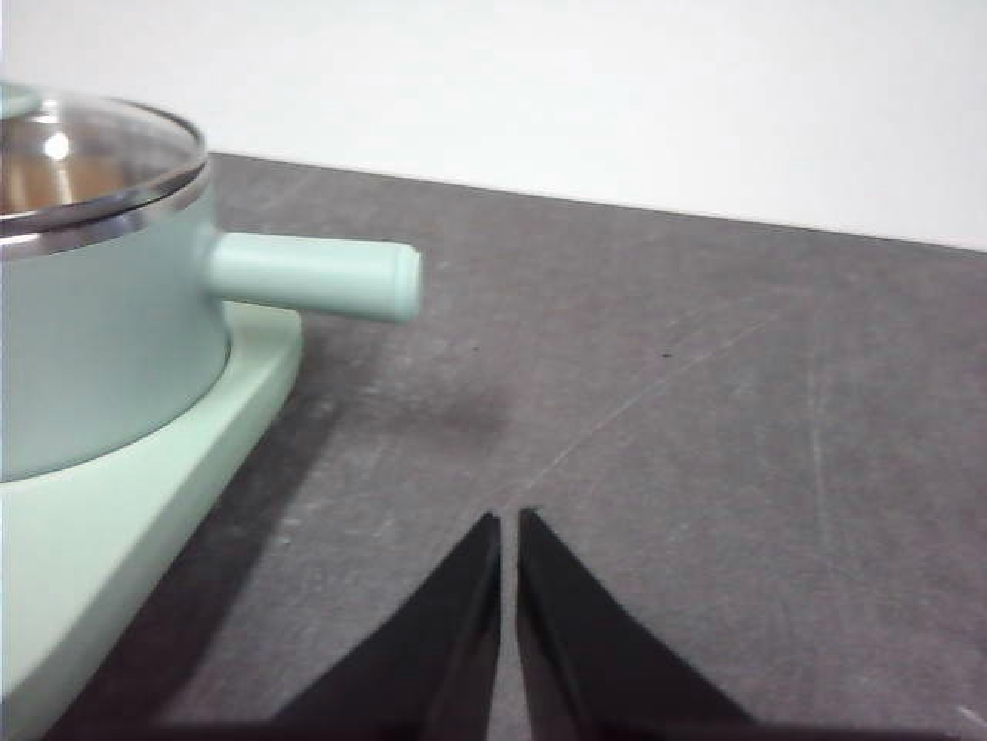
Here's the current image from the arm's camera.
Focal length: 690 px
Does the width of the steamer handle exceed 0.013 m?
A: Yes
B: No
A

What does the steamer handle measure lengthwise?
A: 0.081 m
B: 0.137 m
A

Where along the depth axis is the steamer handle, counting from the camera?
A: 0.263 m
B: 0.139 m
A

